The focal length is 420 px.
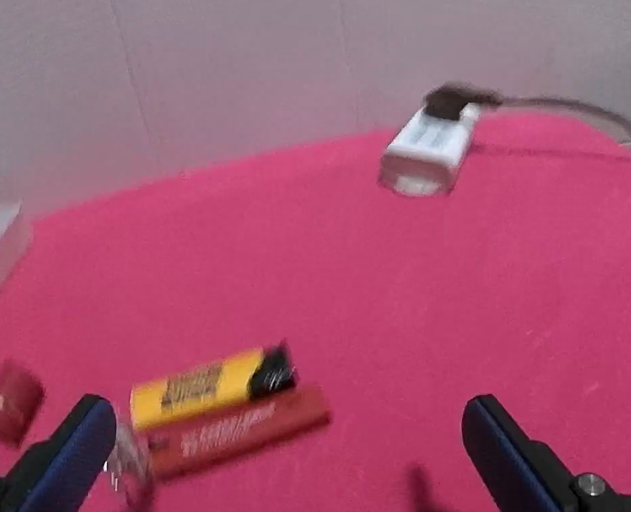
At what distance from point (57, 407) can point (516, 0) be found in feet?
1.69

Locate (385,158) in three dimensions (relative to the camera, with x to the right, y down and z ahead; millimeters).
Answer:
(53, -73, 301)

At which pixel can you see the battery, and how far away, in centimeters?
(212, 383), 17.7 centimeters

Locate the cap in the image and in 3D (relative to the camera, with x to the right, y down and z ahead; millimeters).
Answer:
(11, 403), at (-160, 77, 165)

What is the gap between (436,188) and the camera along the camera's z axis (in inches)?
11.52

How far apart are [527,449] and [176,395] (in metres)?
0.15

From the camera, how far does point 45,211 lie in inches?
14.61

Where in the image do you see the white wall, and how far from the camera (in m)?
(293, 23), 0.321 m

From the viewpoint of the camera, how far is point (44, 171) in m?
0.35

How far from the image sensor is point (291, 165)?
1.174 feet

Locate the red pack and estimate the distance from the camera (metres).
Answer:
[239, 430], 0.158 metres

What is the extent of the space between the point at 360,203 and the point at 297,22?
0.17m

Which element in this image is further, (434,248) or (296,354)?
(434,248)

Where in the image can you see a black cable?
(452, 100)

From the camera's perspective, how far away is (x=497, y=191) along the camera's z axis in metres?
0.29

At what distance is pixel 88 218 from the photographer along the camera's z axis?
345 mm

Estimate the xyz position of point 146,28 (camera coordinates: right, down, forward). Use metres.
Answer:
(-0.142, -0.199, 0.296)

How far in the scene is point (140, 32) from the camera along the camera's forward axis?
0.976 ft

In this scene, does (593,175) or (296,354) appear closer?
(296,354)

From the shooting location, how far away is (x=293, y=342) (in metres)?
0.21

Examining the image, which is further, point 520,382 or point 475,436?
point 520,382

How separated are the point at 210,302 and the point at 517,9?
0.41 metres
